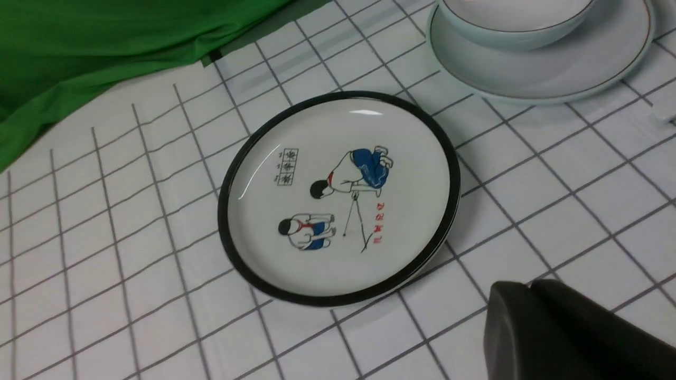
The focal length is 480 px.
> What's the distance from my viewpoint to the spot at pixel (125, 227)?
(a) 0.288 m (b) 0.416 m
b
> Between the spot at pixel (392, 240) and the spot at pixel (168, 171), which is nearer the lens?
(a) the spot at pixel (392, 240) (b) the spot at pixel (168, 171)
a
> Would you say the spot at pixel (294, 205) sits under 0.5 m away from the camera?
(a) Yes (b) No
a
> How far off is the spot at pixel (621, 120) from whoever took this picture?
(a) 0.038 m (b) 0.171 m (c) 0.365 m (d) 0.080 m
c
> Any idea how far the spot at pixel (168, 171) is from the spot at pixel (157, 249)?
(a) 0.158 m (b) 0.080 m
b
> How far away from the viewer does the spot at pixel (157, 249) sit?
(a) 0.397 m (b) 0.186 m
a
